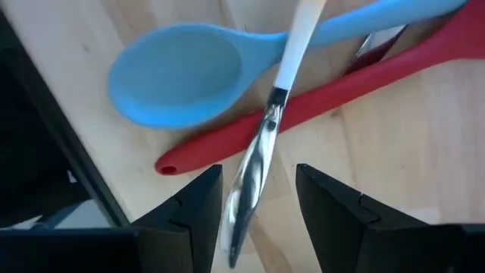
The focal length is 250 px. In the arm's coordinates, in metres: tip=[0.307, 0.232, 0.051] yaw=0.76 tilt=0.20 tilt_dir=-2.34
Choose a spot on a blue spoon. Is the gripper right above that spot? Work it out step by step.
Blue spoon: pixel (182, 80)
Going straight down, the gripper lands at: (271, 149)
Gap right in the image ≈ -0.055 m
Gap up in the image ≈ 0.035 m
Image right, in the arm's axes = (cos(yaw), sin(yaw)) = (cos(0.76), sin(0.76)) = (0.725, 0.689)
Image up, in the arm's axes = (-sin(yaw), cos(yaw)) = (-0.689, 0.725)
Move = gap right * image right + gap up * image up = -0.055 * (0.725, 0.689) + 0.035 * (-0.689, 0.725) = (-0.064, -0.013) m
Target = tip + move = (0.307, 0.232) + (-0.064, -0.013) = (0.243, 0.219) m
Distance to move = sqrt((-0.064)^2 + (-0.013)^2) = 0.065 m
Lined up (within 0.02 m)? 0.065 >= 0.02, so no
